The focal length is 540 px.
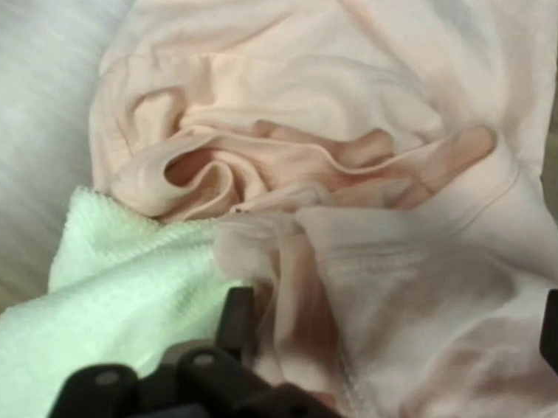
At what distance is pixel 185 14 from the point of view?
0.676ft

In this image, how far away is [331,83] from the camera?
201mm

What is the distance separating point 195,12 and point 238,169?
60mm

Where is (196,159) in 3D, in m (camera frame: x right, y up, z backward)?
(-0.030, 0.018, -0.202)

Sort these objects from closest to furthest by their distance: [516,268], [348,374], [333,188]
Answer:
[348,374]
[516,268]
[333,188]

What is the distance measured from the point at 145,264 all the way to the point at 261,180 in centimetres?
5.3

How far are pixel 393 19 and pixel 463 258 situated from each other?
3.80 inches

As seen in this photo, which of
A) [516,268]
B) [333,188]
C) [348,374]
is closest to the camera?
[348,374]

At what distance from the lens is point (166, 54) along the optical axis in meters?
0.204

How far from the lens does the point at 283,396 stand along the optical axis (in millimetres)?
94

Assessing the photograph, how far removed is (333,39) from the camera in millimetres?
204

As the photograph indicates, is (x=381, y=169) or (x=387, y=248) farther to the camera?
(x=381, y=169)

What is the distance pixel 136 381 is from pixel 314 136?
0.127 meters

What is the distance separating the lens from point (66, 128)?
223 mm

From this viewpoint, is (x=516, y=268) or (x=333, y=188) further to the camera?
(x=333, y=188)

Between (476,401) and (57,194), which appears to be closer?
(476,401)

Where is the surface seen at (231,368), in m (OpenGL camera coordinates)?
(-0.010, -0.033, -0.111)

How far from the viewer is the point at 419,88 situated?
0.209 metres

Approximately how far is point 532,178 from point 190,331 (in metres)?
0.151

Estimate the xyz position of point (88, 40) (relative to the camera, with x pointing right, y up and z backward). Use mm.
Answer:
(-75, 66, -220)

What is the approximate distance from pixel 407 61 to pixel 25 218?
167 mm

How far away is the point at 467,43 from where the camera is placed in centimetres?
21.9

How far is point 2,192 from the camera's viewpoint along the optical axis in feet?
0.736
